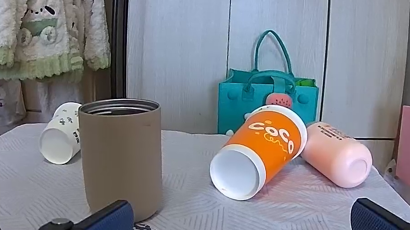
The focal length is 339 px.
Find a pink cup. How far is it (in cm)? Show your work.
Pixel: (337, 155)
Opposite edges: (323, 175), (347, 135)
Span in pixels = sqrt((347 - 323)^2 + (175 - 135)^2) = 47 px
True span: about 5.8 cm
Distance = focal length * true span / span in pixels = 339 * 5.8 / 47 = 41.8 cm
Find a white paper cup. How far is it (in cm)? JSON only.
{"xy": [60, 139], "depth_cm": 39.5}
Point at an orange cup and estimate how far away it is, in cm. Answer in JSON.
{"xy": [260, 157], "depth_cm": 35.1}
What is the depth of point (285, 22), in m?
1.144
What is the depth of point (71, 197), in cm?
32.4
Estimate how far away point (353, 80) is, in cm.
121.9
